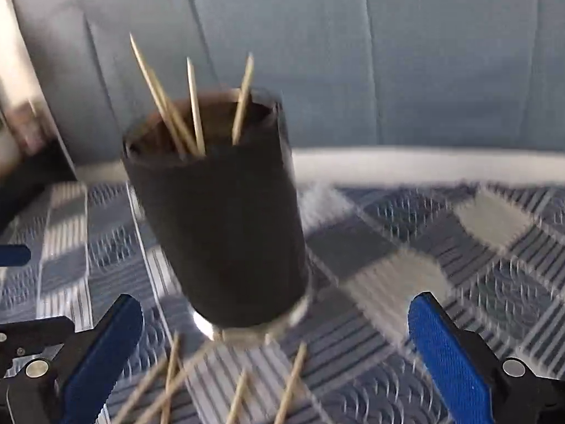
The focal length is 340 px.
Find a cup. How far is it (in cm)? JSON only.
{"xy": [221, 213], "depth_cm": 18.7}
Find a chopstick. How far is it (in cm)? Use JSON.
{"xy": [242, 380], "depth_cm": 22.4}
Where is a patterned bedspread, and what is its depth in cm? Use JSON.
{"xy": [552, 265], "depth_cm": 23.7}
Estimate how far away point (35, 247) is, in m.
0.409
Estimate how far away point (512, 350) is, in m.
0.192
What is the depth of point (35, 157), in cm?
54.8
